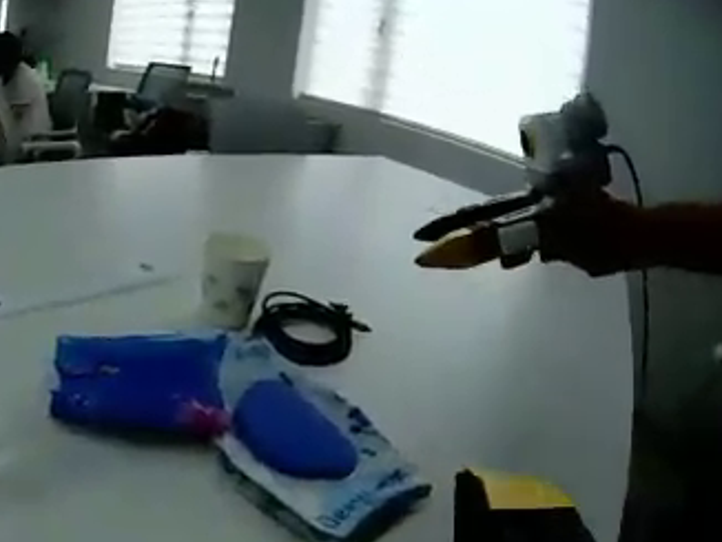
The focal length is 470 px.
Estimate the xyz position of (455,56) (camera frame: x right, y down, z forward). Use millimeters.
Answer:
(541, -1056, 2194)

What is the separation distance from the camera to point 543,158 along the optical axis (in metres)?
0.332

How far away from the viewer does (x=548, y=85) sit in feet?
6.479

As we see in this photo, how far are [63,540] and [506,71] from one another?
2.357m

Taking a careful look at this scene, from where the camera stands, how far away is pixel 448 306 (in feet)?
2.003

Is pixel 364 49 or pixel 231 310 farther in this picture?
pixel 364 49

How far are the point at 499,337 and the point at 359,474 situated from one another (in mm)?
306

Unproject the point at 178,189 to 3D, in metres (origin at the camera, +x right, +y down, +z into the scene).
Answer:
(-0.320, -0.146, 0.775)

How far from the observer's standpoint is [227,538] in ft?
0.813

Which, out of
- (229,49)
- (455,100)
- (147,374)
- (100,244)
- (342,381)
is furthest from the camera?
(229,49)

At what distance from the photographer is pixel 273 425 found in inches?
13.27

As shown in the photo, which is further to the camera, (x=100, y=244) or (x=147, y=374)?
(x=100, y=244)

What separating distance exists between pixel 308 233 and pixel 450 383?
355mm

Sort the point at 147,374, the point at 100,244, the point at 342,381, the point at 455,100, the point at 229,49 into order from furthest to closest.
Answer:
the point at 229,49
the point at 455,100
the point at 100,244
the point at 342,381
the point at 147,374

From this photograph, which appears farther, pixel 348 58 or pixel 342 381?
pixel 348 58

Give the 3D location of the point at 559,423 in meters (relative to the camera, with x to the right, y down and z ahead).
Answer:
(0.215, 0.153, 0.439)

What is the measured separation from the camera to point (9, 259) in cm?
43.9

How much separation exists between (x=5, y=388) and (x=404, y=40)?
98.15 inches

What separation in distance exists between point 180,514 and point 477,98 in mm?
2295

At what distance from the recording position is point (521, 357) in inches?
21.16

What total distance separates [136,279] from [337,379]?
0.825 ft

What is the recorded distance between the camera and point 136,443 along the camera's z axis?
0.290 meters

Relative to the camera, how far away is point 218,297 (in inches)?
17.87
